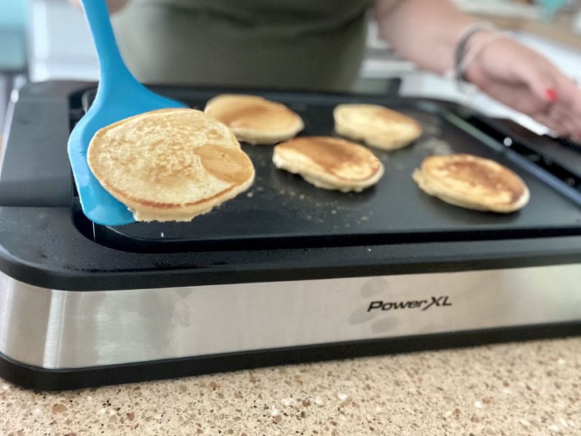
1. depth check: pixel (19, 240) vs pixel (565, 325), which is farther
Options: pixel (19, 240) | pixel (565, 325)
pixel (565, 325)
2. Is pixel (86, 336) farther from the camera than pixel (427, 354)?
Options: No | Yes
No
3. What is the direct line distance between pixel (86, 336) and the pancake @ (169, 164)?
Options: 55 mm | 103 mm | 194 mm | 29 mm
103 mm
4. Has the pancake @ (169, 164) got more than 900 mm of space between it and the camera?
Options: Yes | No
No
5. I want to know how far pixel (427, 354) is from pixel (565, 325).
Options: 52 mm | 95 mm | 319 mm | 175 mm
95 mm
